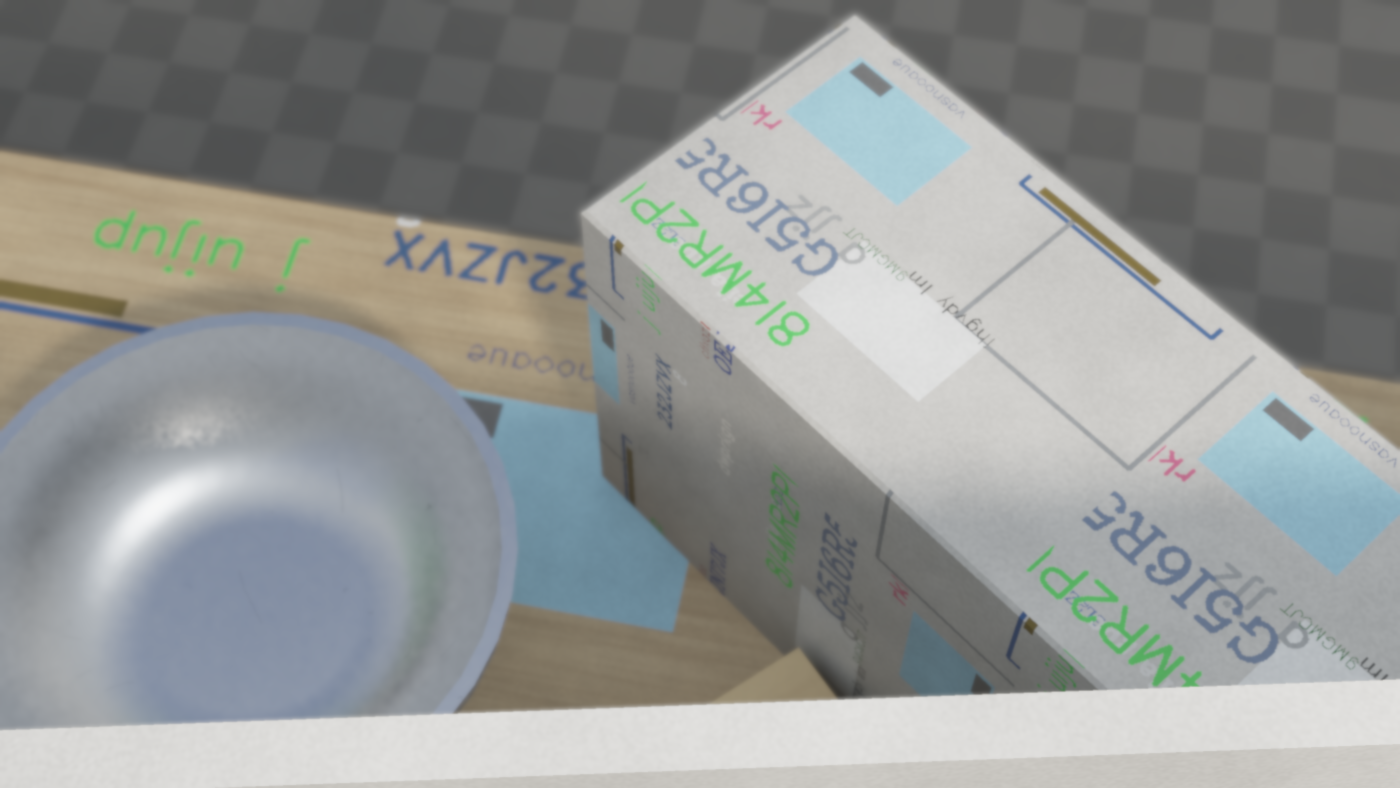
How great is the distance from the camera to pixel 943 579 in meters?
0.317

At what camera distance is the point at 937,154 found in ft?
1.140

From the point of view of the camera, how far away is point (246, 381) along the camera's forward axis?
41.5 centimetres

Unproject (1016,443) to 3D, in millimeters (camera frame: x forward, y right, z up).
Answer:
(318, 50, -8)

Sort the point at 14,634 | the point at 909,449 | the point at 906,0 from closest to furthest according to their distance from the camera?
the point at 909,449 < the point at 14,634 < the point at 906,0

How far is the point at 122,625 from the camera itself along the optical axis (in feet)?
1.319

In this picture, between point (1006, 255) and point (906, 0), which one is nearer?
point (1006, 255)

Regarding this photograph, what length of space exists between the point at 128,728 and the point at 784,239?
6.17 inches

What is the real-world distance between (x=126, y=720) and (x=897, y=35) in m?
1.242

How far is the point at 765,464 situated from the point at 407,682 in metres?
0.094

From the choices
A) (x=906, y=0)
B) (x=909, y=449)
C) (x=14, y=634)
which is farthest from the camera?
(x=906, y=0)

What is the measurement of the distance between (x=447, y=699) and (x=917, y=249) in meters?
0.118

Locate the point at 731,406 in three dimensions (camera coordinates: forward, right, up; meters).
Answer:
(0.342, 0.005, -0.002)

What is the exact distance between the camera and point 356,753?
0.214m

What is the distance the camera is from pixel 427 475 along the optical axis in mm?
409

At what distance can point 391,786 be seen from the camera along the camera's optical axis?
0.214 metres

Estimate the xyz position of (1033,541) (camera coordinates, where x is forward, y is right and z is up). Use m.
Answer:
(0.309, 0.051, -0.023)

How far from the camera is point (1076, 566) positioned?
0.307 m

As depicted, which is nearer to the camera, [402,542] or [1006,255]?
[1006,255]

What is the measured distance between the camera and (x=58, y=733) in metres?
0.215

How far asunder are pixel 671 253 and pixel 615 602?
0.099m

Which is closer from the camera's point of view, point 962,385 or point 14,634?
point 962,385

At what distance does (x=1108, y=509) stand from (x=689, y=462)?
0.092m
